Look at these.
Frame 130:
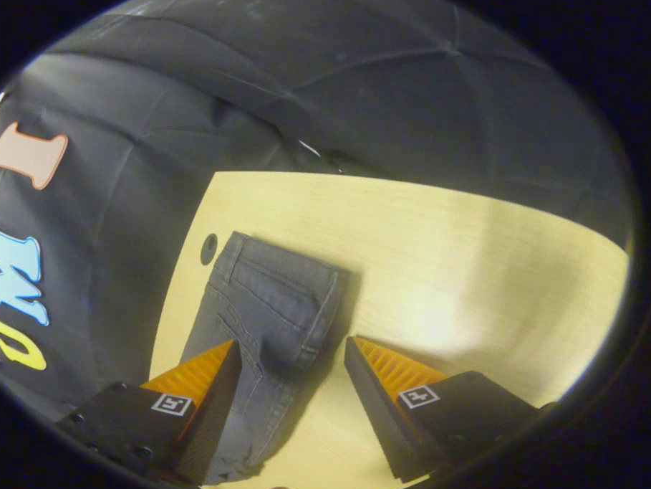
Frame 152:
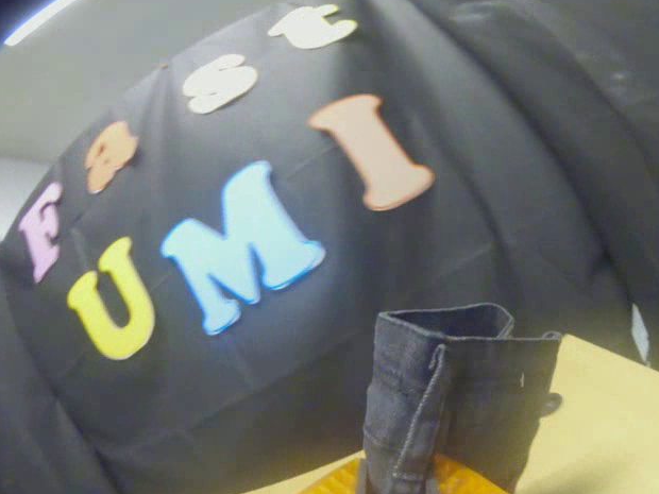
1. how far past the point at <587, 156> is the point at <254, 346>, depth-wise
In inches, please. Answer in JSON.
{"result_in": 7.8}
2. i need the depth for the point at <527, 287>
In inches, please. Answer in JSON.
{"result_in": 24.5}
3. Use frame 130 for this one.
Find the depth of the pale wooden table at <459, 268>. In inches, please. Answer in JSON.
{"result_in": 4.8}
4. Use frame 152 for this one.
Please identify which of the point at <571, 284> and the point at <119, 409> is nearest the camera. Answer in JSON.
{"result": "point at <571, 284>"}
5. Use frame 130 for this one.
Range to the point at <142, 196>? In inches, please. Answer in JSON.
{"result_in": 15.8}
